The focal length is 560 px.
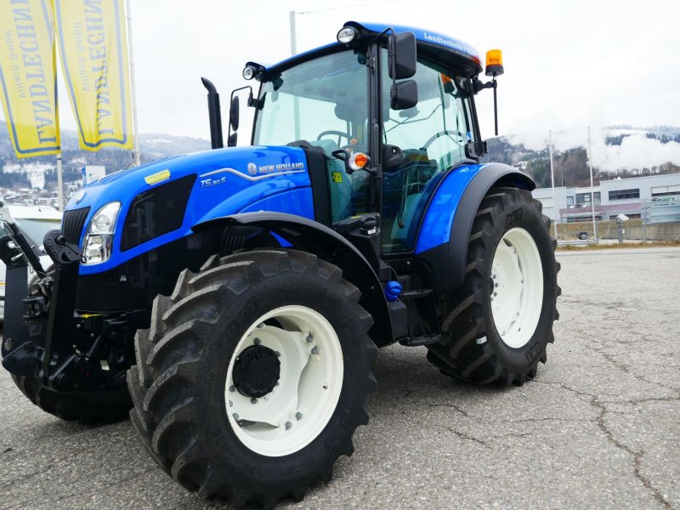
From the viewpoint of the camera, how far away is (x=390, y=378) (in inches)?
164

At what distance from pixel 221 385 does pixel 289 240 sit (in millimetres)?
930

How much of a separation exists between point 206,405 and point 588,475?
5.52 ft

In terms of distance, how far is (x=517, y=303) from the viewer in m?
4.22

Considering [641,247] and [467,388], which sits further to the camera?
[641,247]

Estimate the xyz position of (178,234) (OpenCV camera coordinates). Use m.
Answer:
(-0.79, -0.10, 2.73)

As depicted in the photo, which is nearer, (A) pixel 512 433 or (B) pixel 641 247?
(A) pixel 512 433

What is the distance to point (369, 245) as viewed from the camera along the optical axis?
10.4 feet

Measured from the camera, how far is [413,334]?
3547 mm

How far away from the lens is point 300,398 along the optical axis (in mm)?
2668

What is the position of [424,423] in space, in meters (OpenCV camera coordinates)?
(0.48, 0.96, 3.20)

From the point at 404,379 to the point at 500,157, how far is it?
9.43ft

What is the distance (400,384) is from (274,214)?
1.98 m

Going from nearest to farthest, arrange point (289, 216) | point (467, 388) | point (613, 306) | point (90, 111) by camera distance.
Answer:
point (289, 216) → point (467, 388) → point (613, 306) → point (90, 111)

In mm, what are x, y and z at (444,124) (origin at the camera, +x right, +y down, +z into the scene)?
(749, -938, 4035)

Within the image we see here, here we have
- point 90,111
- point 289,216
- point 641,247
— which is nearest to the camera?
point 289,216

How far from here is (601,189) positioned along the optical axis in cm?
7519

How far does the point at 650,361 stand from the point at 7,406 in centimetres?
474

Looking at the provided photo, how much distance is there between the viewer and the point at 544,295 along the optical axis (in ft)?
14.0

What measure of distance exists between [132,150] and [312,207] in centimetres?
959

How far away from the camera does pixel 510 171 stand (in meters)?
4.02

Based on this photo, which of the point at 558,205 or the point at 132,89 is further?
the point at 558,205

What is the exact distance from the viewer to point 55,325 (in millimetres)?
2441
